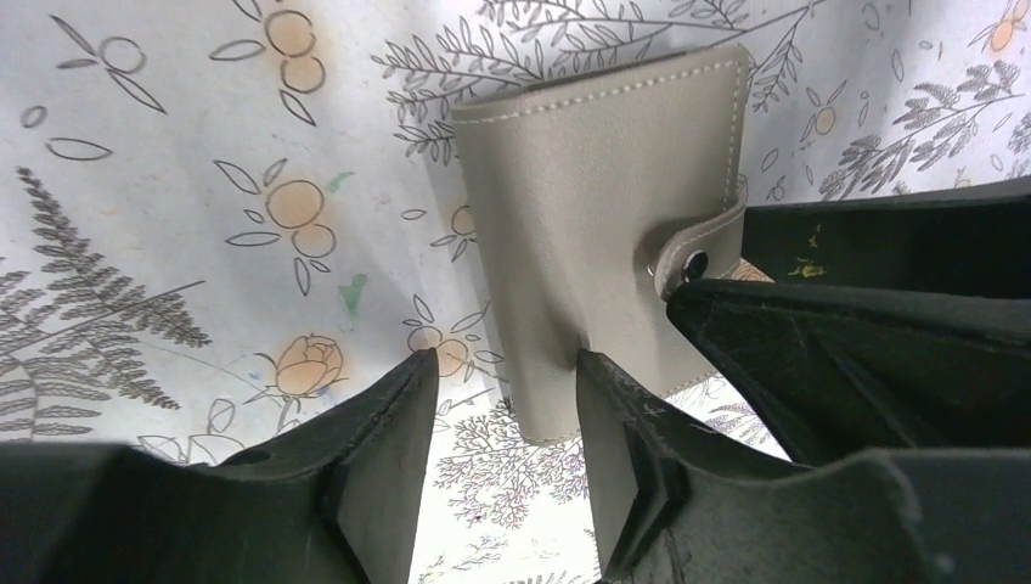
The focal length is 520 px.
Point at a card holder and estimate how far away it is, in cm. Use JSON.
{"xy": [599, 151], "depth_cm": 12.5}
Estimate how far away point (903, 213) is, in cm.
14.4
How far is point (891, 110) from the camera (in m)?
0.191
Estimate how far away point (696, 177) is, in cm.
13.9
